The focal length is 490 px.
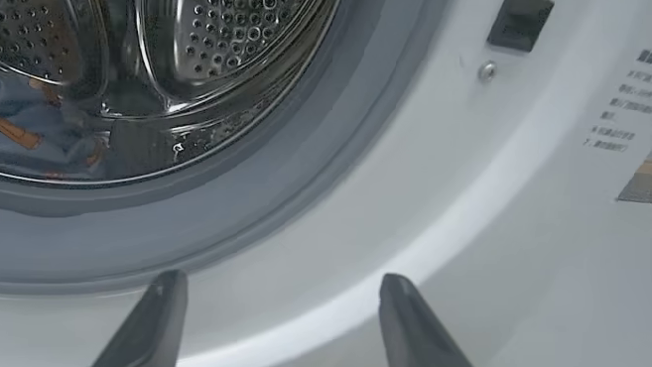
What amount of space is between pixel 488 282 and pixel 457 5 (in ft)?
0.531

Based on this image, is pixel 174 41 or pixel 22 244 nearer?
pixel 22 244

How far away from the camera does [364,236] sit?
269 millimetres

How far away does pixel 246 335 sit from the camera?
29.6cm

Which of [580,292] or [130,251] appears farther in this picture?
[580,292]

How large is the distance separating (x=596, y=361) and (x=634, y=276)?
29.8cm

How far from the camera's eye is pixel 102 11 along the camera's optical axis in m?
0.504

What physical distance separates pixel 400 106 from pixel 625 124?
0.108 m

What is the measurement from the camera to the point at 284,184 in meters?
0.238

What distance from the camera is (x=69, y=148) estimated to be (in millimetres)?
280

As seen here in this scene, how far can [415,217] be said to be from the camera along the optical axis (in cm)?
26.6

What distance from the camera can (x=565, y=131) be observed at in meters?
0.233

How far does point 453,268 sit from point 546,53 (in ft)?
0.391

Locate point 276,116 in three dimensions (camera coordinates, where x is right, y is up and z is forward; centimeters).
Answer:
(-2.7, 3.6, 26.7)

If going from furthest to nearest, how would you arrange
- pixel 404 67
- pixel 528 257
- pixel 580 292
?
pixel 580 292
pixel 528 257
pixel 404 67

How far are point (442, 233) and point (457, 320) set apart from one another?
0.075 metres

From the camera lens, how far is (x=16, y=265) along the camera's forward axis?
24.5 cm

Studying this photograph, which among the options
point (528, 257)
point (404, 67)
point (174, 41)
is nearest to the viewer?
point (404, 67)

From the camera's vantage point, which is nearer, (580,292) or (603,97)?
(603,97)

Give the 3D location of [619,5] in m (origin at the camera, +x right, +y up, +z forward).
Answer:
(0.118, 0.071, 0.207)

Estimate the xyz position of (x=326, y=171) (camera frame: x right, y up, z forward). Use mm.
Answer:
(0, 5, 237)

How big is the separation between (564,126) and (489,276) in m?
0.099

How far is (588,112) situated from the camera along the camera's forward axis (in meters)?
0.228
